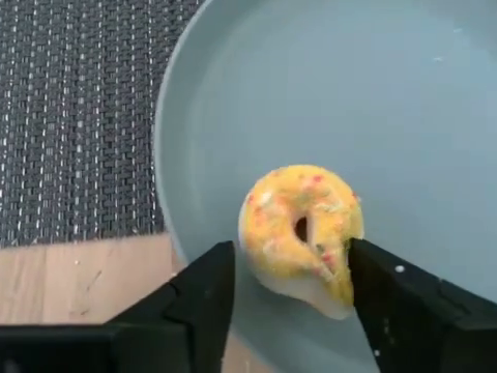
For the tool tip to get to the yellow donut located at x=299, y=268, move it 0.3 centimeters to the right, 0.1 centimeters down and 1.1 centimeters back.
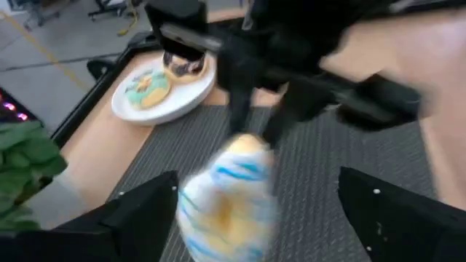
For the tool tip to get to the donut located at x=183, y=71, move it 10.2 centimeters to the left, 1.6 centimeters up and 33.4 centimeters forward.
